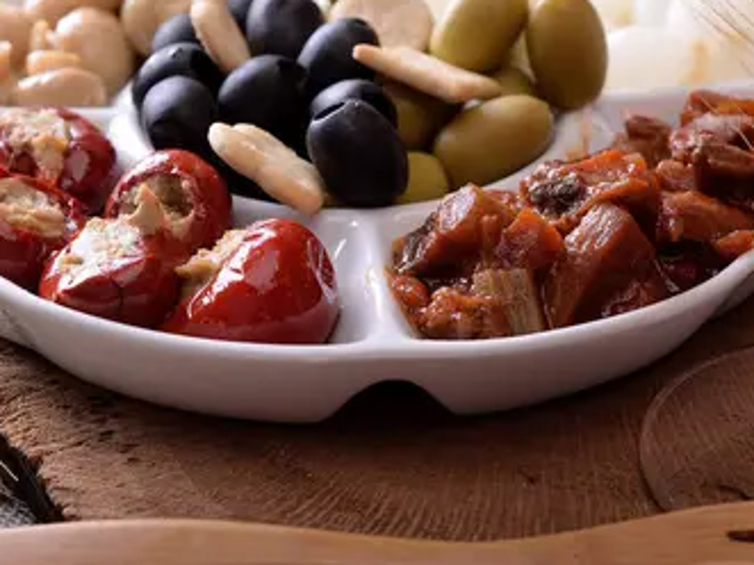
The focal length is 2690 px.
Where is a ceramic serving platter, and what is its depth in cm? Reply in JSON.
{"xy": [345, 240], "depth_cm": 64.3}
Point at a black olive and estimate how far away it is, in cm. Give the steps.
Position in the image: (358, 156)
Opposite edges: (324, 110), (392, 201)
Size in the image = √((392 − 324)² + (201 − 110)²) = 114 px
Real size ≈ 2.7 cm
Depth = focal length × real size ÷ size in the image = 2690 × 2.7 ÷ 114 = 63.7 cm
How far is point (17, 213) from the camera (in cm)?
62.8
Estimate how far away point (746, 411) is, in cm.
60.1
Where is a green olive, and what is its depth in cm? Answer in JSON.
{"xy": [566, 48], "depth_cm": 68.6}
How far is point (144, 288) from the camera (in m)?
0.60
